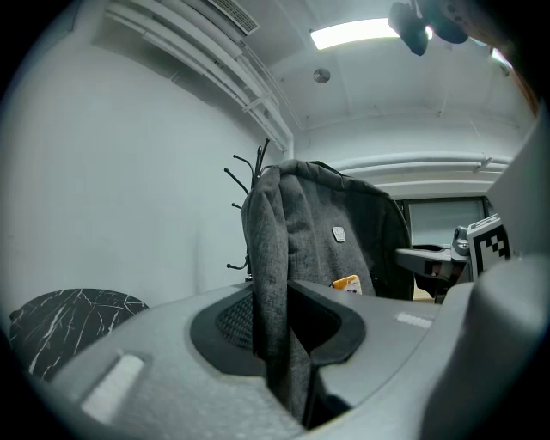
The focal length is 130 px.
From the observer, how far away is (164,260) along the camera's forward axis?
81.4 centimetres

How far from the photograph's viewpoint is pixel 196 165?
1.07 meters

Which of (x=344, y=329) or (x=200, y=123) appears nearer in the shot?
(x=344, y=329)

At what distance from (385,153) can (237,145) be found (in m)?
1.97

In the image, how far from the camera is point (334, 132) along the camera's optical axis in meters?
1.74

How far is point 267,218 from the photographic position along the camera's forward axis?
0.11 metres

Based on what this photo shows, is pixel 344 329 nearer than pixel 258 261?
Yes

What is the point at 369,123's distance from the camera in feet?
4.87

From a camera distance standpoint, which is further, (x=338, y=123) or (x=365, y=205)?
(x=338, y=123)

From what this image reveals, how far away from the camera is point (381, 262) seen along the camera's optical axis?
0.17 meters

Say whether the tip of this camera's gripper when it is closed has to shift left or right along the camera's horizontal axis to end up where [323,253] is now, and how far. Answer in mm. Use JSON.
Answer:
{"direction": "right", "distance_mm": 47}

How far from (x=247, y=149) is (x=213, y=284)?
1717 millimetres

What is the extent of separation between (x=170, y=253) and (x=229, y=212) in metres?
0.73

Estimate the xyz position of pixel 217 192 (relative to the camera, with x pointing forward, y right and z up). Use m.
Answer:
(1.277, -0.598, 0.280)

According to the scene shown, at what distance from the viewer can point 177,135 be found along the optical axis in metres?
0.89

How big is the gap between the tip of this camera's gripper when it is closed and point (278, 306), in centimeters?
2.9

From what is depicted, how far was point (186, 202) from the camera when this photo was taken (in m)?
1.00

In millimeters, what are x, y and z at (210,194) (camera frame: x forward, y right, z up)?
(1203, -647, 241)

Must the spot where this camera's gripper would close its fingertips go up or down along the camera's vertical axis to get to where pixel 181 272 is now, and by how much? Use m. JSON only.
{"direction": "down", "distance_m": 0.409}

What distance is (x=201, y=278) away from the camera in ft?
3.48

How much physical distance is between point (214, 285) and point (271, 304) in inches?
54.74

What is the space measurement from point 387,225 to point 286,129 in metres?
1.95

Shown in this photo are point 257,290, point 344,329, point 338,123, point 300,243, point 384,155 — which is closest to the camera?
point 344,329

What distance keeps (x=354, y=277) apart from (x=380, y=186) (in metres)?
2.05

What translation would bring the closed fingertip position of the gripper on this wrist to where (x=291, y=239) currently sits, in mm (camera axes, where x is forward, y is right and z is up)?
(13, 8, 34)

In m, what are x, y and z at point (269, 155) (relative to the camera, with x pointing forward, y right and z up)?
(2.120, -0.099, 1.110)

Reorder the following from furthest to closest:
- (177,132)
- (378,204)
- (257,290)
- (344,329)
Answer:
1. (177,132)
2. (378,204)
3. (257,290)
4. (344,329)
